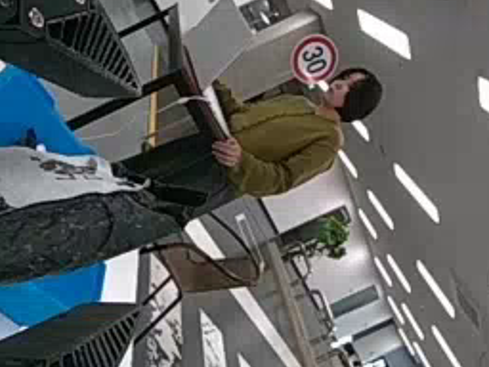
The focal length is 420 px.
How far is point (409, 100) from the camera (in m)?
4.743
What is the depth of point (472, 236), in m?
4.605
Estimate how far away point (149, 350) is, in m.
2.288
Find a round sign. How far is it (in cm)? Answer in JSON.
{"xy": [314, 60], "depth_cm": 387.4}
